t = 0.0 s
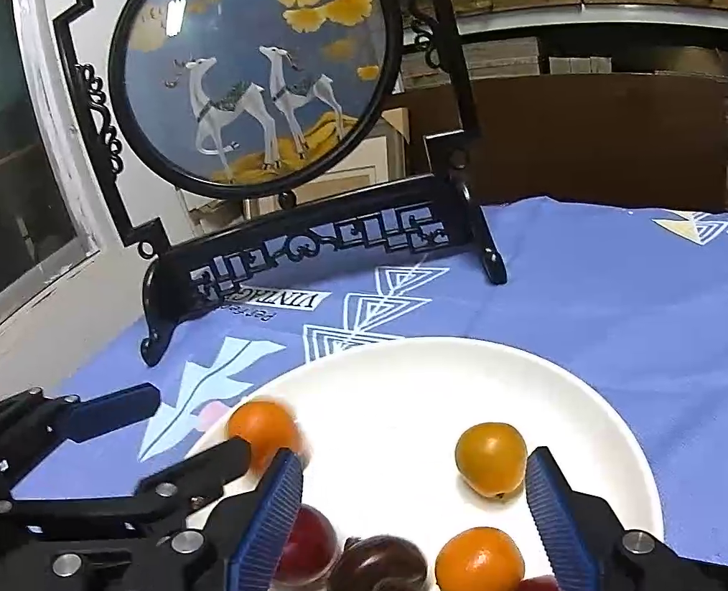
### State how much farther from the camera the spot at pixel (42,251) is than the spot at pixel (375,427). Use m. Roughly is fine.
0.85

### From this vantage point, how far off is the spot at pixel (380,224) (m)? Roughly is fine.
0.45

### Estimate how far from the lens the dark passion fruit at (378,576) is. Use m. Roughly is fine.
0.14

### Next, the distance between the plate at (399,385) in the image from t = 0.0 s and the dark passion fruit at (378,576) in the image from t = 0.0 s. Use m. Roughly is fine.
0.14

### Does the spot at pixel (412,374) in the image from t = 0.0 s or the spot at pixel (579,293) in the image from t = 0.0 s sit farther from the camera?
spot at pixel (579,293) in the image from t = 0.0 s

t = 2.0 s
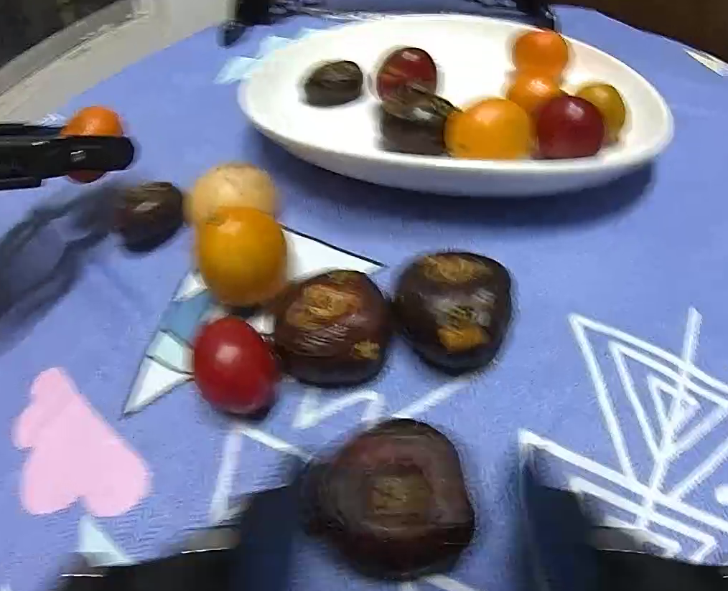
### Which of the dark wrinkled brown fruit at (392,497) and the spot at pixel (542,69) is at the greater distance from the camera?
spot at pixel (542,69)

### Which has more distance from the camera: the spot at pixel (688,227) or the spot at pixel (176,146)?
spot at pixel (176,146)

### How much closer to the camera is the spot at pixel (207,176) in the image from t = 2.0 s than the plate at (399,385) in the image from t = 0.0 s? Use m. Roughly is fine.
0.10

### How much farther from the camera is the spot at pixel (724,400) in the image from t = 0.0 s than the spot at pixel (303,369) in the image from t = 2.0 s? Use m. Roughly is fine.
0.06

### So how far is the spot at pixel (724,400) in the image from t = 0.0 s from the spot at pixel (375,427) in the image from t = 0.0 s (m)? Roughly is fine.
0.22

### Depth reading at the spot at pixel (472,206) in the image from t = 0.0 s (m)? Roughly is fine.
0.41

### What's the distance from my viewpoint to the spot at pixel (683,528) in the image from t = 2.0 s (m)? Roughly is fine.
0.09

